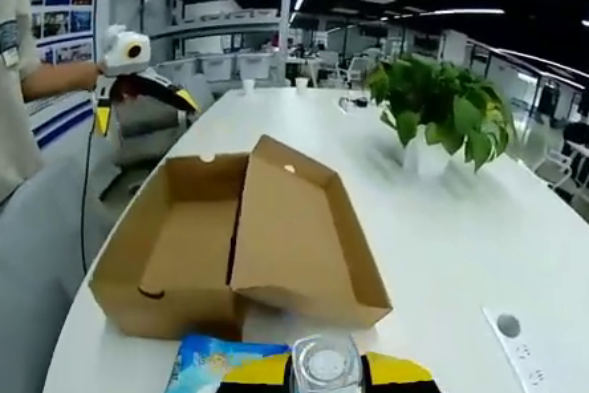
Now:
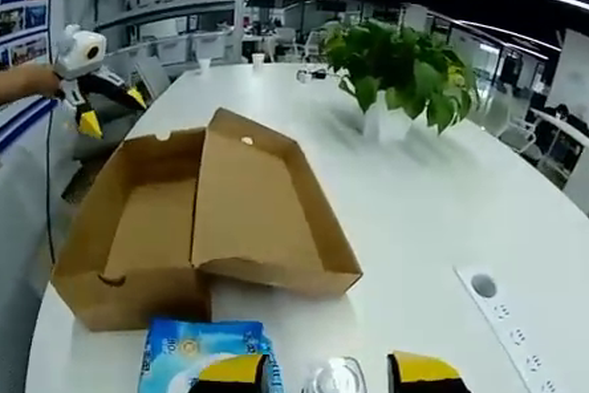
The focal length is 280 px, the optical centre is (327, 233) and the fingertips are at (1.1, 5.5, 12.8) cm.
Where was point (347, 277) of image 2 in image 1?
[377, 311]
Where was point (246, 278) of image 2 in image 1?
[280, 305]
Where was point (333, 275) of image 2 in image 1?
[364, 308]
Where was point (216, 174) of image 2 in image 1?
[258, 200]
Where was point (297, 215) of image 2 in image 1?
[334, 247]
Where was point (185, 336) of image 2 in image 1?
[215, 352]
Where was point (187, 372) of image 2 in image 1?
[215, 385]
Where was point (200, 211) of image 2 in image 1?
[241, 237]
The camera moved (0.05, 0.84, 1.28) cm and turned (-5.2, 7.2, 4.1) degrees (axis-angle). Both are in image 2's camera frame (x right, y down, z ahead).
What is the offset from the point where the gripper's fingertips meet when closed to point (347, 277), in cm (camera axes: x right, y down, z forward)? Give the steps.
Match in image 1: (377, 311)
Lens distortion: small
Corrected for the turn = (377, 311) rotated by (5.2, -7.2, -4.1) degrees = (345, 281)
Shift in y = 281 - 277 = 4 px, too small to triangulate
Depth by eye ≈ 26.3 cm
Right of the camera = (x - centre x) * depth / focal length = (347 - 327) * 26.3 / 280 = 1.9 cm
Down from the camera = (y - centre y) * depth / focal length = (277 - 233) * 26.3 / 280 = 4.1 cm
Offset = (right, down, depth) - fingertips = (1.9, 4.1, 26.3) - (1.1, 5.5, 12.8) = (0.8, -1.4, 13.5) cm
Would the fingertips close on that exact spot? no
